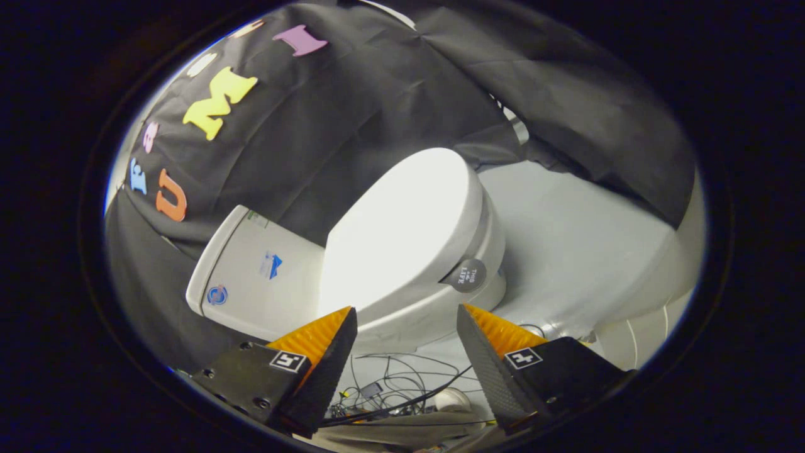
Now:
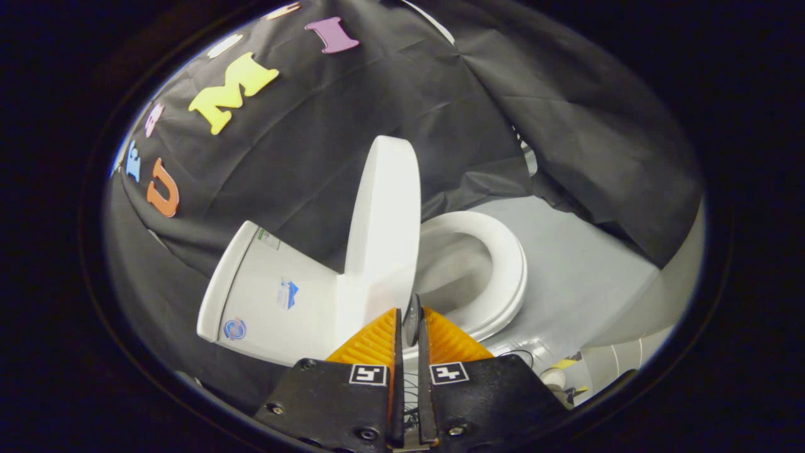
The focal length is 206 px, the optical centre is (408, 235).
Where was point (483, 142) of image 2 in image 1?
[464, 113]
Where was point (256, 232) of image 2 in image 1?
[246, 213]
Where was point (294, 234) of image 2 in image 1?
[296, 222]
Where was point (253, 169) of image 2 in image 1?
[250, 165]
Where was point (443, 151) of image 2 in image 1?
[427, 127]
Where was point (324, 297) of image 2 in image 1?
[307, 268]
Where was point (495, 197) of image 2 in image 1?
[487, 166]
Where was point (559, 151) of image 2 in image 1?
[535, 108]
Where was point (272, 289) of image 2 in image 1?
[256, 262]
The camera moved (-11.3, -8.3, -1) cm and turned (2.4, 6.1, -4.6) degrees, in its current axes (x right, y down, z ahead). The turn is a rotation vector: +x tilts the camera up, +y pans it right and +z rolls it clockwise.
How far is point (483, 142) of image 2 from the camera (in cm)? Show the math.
In image 1: (464, 113)
Lens distortion: too large to triangulate
Depth ≈ 75.1 cm
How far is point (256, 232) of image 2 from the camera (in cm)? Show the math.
In image 1: (246, 213)
Lens distortion: too large to triangulate
Depth ≈ 40.0 cm
